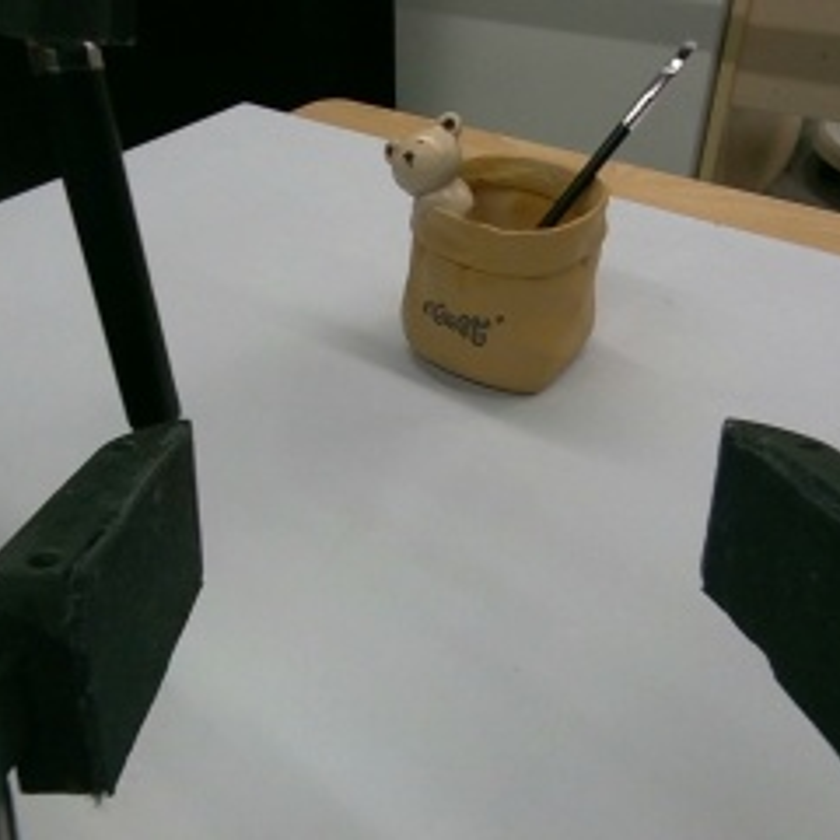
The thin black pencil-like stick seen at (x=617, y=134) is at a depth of 29.6 cm.
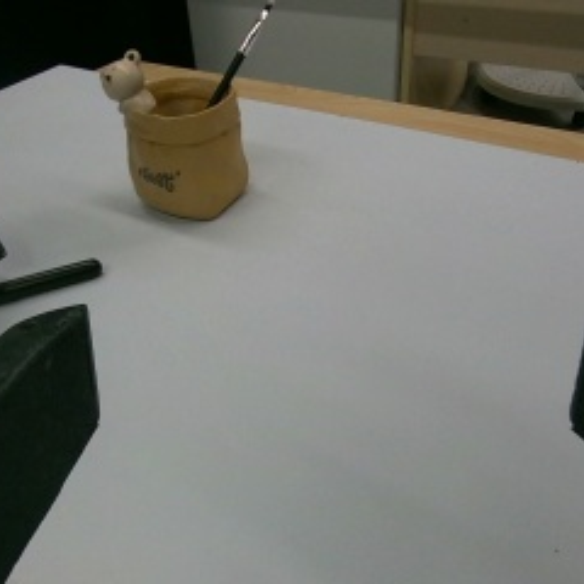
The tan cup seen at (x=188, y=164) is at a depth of 34.2 cm.
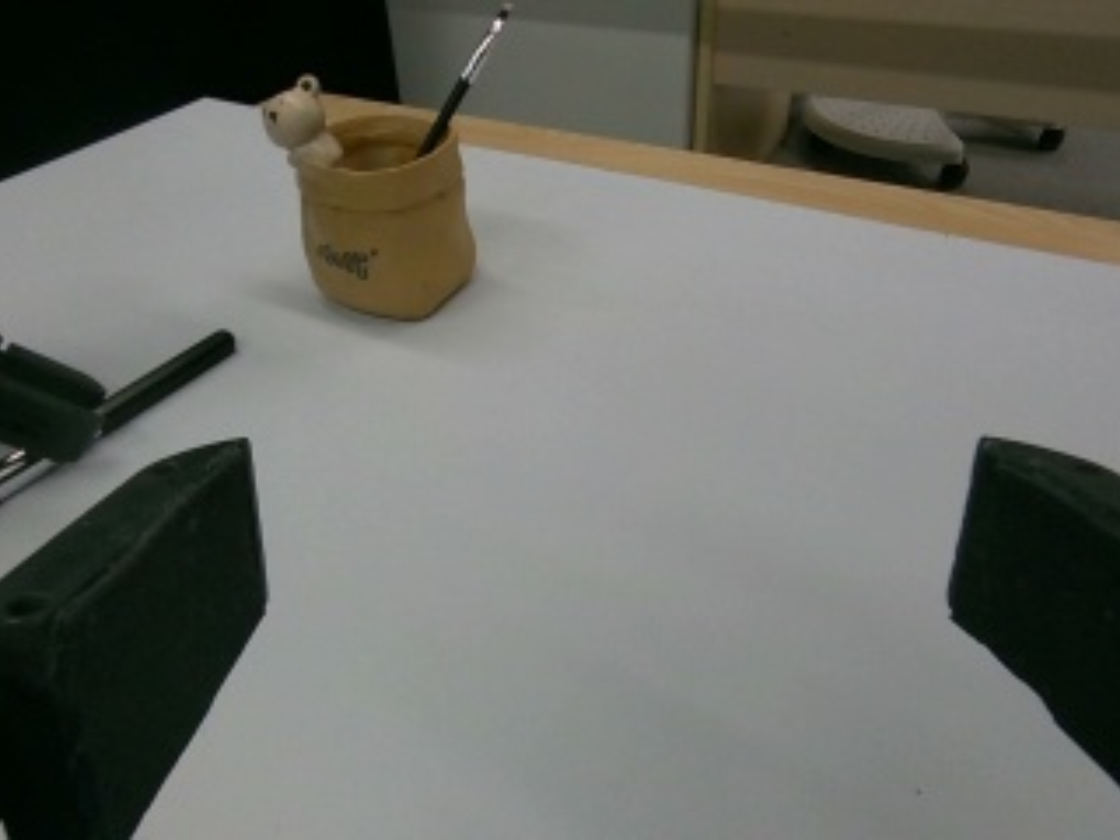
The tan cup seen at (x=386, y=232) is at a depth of 34.0 cm.
